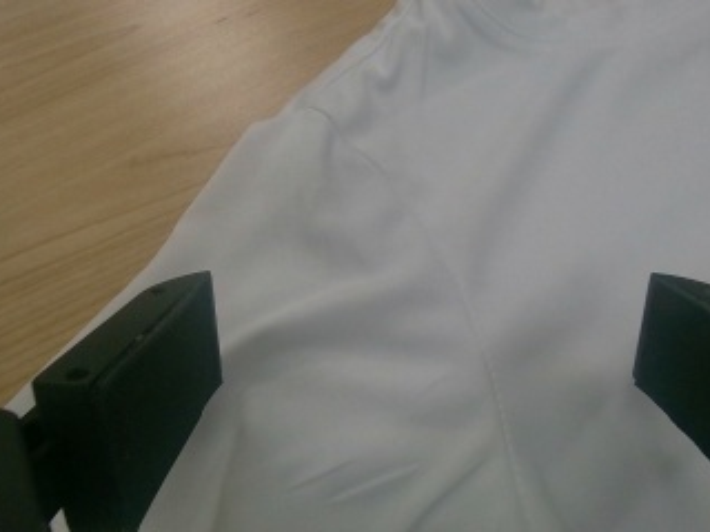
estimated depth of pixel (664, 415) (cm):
10.2
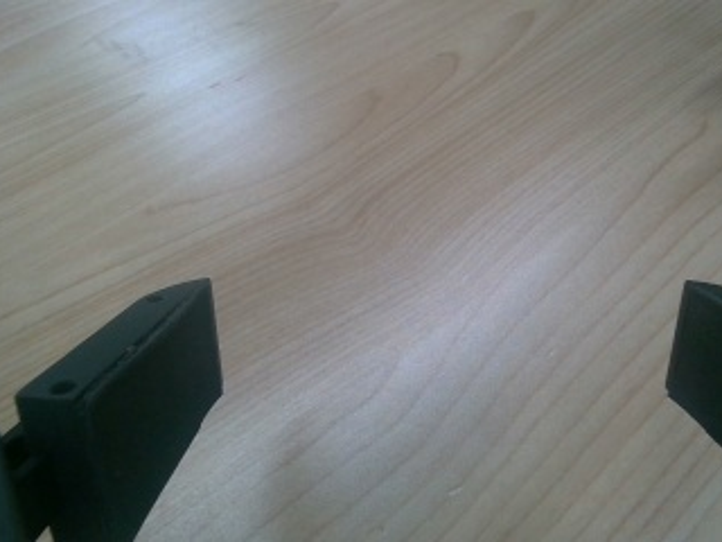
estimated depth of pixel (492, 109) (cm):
19.0
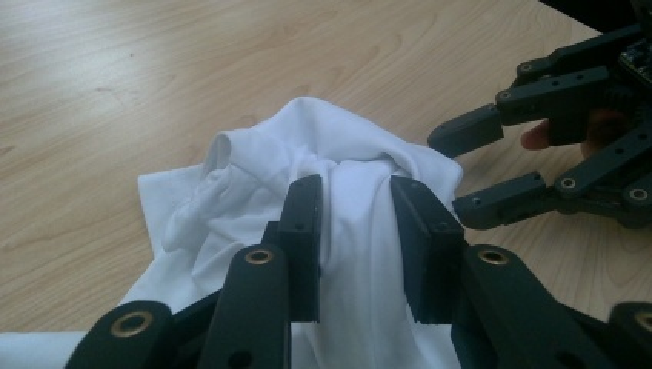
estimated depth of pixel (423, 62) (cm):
28.2
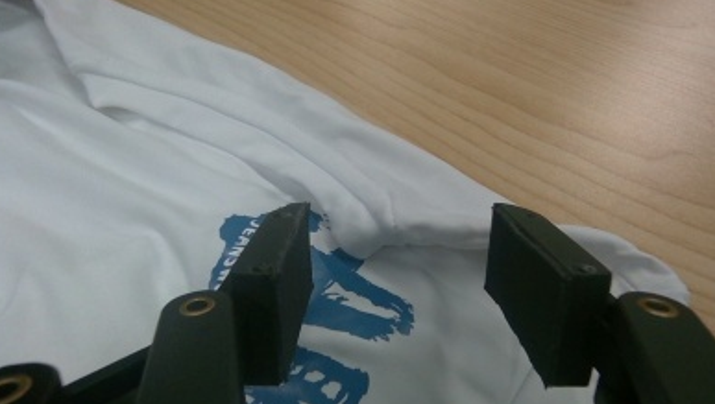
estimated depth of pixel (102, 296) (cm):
9.2
